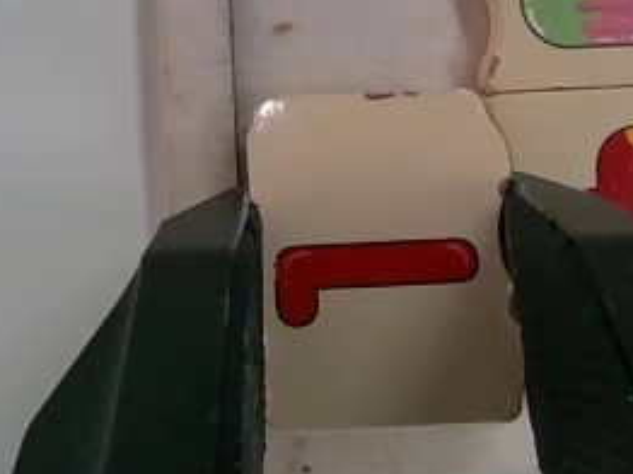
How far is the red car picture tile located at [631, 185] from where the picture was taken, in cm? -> 11.2
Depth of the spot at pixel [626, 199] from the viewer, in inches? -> 4.4
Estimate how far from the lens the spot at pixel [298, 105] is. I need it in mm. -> 101
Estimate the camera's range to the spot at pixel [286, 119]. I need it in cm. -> 10.0
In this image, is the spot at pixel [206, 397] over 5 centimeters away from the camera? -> yes
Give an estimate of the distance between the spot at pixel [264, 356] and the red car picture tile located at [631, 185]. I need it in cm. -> 4.7
